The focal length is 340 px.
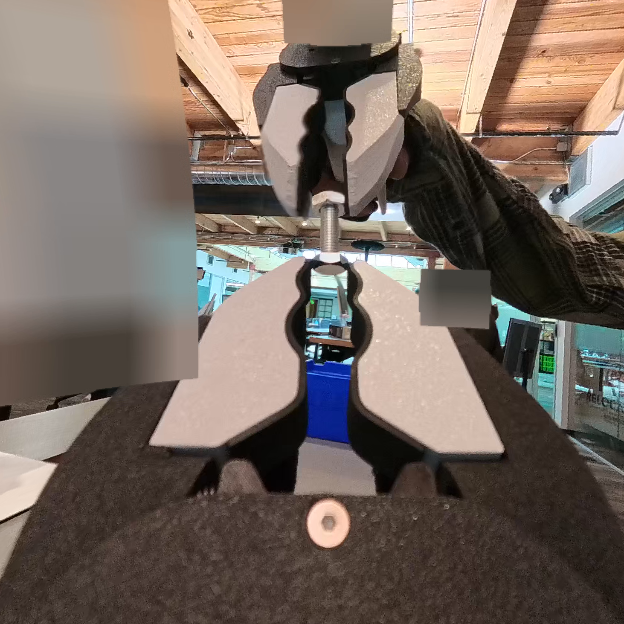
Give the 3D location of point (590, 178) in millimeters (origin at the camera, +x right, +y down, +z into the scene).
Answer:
(2732, -1307, 3111)

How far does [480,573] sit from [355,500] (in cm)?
1.8

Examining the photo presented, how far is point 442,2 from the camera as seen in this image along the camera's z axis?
7.679ft

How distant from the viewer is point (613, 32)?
2.326 metres

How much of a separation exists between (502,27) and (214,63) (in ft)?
7.898

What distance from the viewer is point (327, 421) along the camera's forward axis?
56.4 centimetres

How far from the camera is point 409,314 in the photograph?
0.096 m

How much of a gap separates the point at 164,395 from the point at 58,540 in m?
0.027

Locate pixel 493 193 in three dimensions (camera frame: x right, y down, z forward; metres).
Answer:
(0.167, -0.109, 0.298)

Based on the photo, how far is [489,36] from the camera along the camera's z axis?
87.14 inches

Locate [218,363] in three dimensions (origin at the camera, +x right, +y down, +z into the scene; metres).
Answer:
(-0.021, 0.012, 0.082)

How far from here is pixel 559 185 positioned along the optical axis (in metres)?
3.619

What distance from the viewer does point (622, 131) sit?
2657mm

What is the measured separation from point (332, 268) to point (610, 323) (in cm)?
39.1

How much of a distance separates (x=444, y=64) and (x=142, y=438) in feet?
12.657

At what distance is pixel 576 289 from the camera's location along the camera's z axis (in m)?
0.331

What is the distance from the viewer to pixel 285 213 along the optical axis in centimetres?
472.5
